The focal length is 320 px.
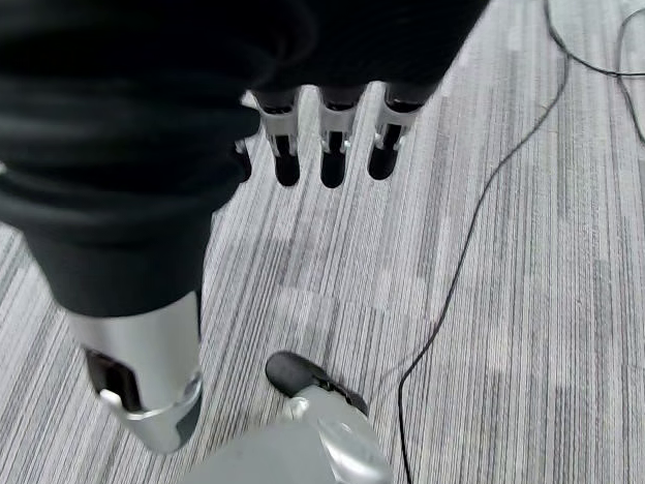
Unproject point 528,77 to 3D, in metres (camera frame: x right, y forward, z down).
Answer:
(0.459, 0.762, -0.367)

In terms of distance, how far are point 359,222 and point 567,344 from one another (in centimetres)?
41.7

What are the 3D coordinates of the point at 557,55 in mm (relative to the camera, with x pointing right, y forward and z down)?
(538, 783, -427)

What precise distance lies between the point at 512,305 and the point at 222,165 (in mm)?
650

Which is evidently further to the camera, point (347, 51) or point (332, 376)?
point (332, 376)

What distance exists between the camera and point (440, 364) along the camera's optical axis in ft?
1.818

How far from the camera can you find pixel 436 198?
0.661 m

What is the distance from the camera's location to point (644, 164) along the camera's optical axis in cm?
68.9

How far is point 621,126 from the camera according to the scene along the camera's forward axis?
2.357 ft

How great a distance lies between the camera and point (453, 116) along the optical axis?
0.731m

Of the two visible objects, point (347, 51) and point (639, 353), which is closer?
point (347, 51)

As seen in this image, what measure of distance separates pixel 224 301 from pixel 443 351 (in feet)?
1.301

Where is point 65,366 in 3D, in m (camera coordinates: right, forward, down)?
(-0.455, 0.550, 0.220)

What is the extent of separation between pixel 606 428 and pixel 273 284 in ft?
1.943

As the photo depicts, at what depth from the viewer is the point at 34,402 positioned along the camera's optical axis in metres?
0.531

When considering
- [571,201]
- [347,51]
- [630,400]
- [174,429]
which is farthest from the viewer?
[571,201]

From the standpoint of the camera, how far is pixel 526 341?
57.0 centimetres

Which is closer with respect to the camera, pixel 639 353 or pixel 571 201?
pixel 639 353

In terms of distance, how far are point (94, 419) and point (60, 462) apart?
84 millimetres

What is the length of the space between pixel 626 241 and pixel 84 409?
1028 mm

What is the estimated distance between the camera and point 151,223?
5.0cm

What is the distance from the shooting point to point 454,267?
24.12 inches

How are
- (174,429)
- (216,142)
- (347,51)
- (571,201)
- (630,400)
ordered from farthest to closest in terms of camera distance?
(571,201)
(630,400)
(174,429)
(347,51)
(216,142)
